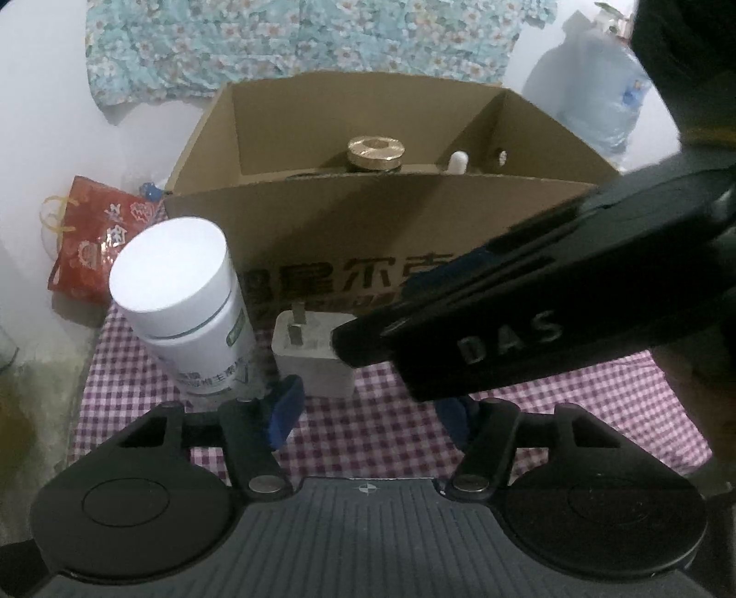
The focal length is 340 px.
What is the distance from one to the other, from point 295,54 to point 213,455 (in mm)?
926

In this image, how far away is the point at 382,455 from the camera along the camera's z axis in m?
0.170

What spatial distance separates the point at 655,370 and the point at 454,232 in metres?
0.223

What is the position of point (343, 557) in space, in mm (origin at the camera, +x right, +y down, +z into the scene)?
(-4, 39, 43)

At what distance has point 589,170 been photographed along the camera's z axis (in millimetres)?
228

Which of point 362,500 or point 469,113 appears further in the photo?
point 469,113

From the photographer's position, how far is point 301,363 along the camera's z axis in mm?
164

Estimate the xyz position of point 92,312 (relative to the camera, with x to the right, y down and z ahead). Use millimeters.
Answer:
(-710, 23, 677)

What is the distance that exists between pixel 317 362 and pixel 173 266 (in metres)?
0.081

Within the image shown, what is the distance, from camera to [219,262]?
0.114 meters

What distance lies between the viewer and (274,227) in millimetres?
157

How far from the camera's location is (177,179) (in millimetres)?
138

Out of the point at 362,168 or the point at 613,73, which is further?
the point at 613,73

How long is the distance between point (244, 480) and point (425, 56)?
1.022 meters

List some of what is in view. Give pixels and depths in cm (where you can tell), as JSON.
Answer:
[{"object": "white plug adapter", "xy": [313, 356], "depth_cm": 16.0}, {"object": "red bag", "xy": [92, 239], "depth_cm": 50.3}, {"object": "water jug", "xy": [602, 106]}, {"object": "purple checked cloth", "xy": [368, 437], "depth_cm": 17.7}, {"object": "white-capped bottle", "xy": [179, 294], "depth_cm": 10.4}, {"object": "cardboard box", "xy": [368, 239], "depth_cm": 17.7}]

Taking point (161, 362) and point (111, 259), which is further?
point (111, 259)

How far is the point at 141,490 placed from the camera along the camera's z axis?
5.0 cm

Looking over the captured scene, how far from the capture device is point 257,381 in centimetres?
17.3
